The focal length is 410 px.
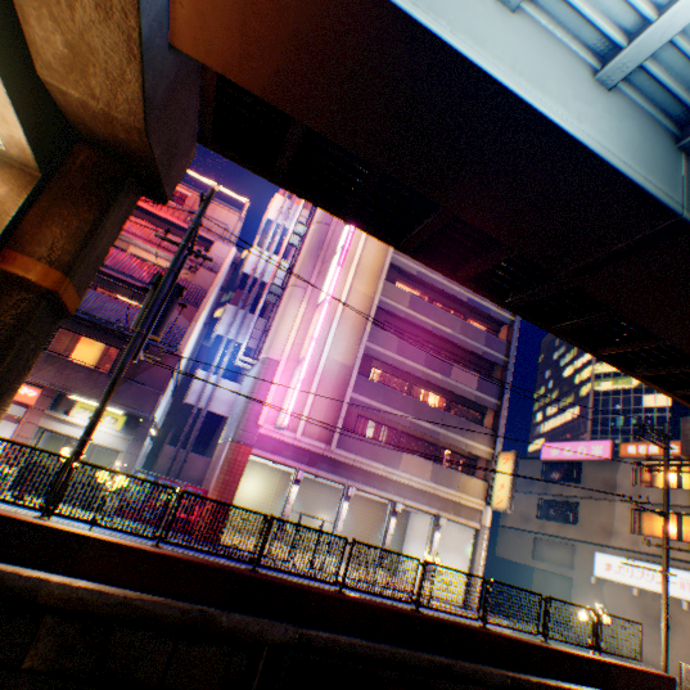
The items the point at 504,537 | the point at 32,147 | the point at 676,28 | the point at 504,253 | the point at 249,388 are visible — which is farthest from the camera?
the point at 504,537

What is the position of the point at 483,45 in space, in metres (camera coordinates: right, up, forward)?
(1.64, 3.52, 4.94)

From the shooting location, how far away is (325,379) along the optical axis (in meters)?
22.2

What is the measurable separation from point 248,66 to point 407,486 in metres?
21.1

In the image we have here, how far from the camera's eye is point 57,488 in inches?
333

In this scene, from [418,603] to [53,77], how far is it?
517 inches

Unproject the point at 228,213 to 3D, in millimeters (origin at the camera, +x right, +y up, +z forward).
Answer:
(-8230, 9156, 29307)

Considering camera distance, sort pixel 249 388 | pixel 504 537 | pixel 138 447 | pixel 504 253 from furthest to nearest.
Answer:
pixel 504 537
pixel 249 388
pixel 138 447
pixel 504 253

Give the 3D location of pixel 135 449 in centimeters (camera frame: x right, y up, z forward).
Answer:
(-919, -462, 1798)

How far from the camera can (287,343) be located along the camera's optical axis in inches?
849

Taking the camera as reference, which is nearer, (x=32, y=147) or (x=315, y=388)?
(x=32, y=147)

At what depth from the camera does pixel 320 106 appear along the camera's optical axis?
5.89 metres

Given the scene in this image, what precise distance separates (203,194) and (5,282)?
5.93m

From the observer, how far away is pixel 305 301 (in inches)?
890

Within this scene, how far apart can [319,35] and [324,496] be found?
27110mm

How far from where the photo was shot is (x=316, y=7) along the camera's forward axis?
4767 mm

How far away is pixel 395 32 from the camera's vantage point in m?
4.77

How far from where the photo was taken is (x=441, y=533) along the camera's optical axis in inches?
1032

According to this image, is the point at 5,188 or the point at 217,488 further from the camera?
the point at 217,488

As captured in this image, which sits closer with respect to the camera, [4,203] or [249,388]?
[4,203]

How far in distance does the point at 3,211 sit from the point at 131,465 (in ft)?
46.1

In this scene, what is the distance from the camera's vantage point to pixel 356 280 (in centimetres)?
2462

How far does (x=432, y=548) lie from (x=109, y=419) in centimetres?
1755
